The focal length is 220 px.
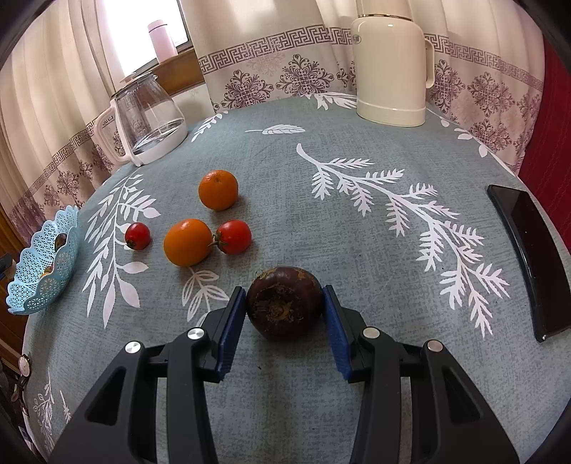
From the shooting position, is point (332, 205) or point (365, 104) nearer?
point (332, 205)

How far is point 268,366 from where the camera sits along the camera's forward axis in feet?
0.357

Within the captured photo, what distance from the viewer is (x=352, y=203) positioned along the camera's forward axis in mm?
179

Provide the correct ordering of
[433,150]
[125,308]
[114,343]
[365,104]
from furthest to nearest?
[365,104] → [433,150] → [125,308] → [114,343]

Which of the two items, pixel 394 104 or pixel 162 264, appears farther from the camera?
pixel 394 104

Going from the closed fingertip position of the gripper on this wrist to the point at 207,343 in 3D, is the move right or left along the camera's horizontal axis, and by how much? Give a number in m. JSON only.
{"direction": "left", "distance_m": 0.030}

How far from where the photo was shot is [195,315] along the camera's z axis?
0.457 feet

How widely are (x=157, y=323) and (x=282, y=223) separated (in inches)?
5.10

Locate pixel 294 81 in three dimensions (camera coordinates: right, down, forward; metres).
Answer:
(0.028, -0.393, 0.461)

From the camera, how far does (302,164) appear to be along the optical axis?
23.4cm

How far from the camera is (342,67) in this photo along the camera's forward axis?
417 mm

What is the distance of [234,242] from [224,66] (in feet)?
1.656

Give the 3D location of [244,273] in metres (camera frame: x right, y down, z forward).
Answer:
(-0.028, 0.028, 0.156)

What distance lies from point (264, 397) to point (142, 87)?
0.523 metres

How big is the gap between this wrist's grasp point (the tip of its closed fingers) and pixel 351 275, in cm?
4.5

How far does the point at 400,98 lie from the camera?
9.81 inches

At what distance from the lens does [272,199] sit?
0.675 feet

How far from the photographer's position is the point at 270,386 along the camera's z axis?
10.0 centimetres

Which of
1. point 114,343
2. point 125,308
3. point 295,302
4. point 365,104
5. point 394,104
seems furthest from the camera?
point 365,104

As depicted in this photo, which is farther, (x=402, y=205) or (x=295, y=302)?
(x=402, y=205)

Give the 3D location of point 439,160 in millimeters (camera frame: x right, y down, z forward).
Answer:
(183, -89, 201)

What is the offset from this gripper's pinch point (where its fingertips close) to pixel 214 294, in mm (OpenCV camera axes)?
(-51, 6, 20)

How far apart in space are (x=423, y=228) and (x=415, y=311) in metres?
0.069

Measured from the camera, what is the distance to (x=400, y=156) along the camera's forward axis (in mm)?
214

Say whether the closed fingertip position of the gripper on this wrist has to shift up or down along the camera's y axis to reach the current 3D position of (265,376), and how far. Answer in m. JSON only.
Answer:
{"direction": "down", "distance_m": 0.043}

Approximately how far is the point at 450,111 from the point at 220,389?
0.694 meters

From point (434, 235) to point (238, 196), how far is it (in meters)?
0.186
